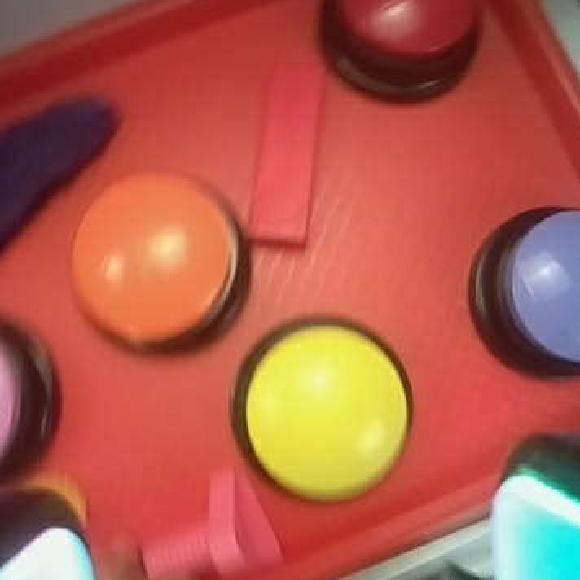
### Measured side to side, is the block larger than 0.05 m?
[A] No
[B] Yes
A

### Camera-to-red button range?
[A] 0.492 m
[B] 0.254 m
B

